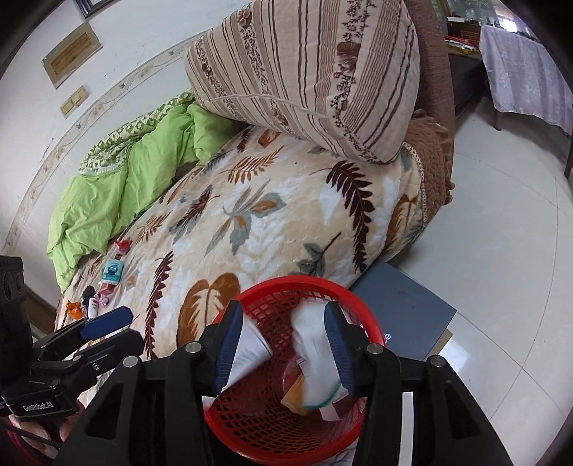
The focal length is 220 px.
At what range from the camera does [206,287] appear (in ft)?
1.027

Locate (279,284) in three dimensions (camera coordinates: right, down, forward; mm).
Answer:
(-4, 43, 257)

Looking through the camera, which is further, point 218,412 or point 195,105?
point 195,105

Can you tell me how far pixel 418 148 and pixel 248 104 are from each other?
1.441 feet

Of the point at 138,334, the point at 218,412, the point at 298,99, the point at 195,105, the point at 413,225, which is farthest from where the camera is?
the point at 195,105

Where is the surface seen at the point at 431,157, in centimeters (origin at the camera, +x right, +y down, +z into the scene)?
(30.0, -18.0, 34.1)

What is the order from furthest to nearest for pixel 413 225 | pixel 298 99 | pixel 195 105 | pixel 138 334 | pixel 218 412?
pixel 195 105, pixel 413 225, pixel 298 99, pixel 218 412, pixel 138 334

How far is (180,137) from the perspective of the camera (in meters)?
0.697

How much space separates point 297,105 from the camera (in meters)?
0.330

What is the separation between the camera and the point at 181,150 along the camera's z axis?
71.8 cm

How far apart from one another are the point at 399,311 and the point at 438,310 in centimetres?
7.5

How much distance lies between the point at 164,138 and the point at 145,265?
511 mm

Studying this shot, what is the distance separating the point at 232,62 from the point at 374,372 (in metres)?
0.602

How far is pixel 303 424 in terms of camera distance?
9.44 inches

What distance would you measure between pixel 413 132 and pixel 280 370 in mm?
492

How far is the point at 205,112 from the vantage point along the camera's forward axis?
669 millimetres

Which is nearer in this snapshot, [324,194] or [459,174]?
[324,194]

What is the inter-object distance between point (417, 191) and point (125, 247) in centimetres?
75.4

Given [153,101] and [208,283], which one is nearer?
[208,283]

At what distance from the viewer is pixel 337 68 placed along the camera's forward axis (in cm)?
20.5

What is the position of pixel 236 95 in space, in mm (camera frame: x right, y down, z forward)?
(-129, -427, 500)

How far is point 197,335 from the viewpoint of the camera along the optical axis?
27.7cm

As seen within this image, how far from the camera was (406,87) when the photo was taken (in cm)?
20.2
